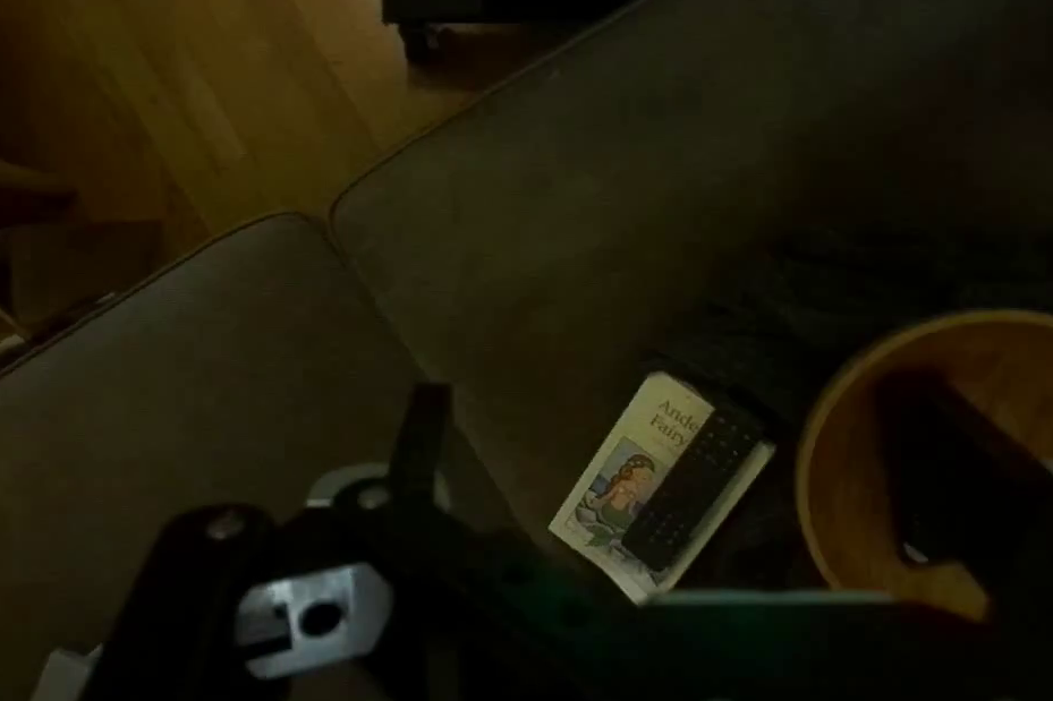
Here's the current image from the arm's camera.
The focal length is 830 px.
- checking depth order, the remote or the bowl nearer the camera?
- the bowl
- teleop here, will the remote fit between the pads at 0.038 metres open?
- no
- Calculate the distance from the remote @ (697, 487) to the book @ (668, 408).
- ~0.073 metres
